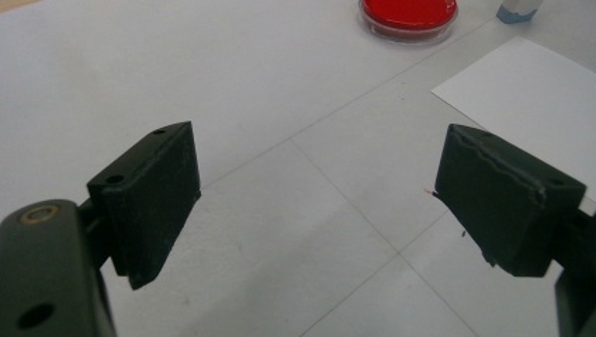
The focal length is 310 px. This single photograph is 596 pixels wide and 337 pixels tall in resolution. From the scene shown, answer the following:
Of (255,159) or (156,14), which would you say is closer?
(255,159)

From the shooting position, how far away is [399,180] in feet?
0.564

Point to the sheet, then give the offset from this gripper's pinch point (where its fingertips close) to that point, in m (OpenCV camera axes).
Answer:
(519, 106), offset (0.142, -0.037, 0.093)

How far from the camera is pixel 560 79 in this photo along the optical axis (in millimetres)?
214

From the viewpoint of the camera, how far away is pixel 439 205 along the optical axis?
0.162 m

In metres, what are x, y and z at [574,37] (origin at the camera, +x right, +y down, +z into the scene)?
(0.218, -0.104, 0.239)

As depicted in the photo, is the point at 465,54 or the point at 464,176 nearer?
the point at 464,176

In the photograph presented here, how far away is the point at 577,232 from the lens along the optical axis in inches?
2.42

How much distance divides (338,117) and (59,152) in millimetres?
177

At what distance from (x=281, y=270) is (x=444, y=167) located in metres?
0.088

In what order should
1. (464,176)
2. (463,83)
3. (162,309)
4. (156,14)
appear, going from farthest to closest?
1. (156,14)
2. (463,83)
3. (162,309)
4. (464,176)

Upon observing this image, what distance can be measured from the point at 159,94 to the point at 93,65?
0.071m

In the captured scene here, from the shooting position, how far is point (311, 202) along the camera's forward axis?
165mm

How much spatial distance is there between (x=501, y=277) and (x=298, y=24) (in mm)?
233

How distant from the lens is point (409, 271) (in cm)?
14.4

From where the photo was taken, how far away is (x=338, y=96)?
8.30 inches

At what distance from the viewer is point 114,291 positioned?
14.1 cm

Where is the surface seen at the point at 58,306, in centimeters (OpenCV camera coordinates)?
(-3.6, 2.1, 4.5)

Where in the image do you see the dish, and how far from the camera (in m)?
(408, 16), 0.241 m
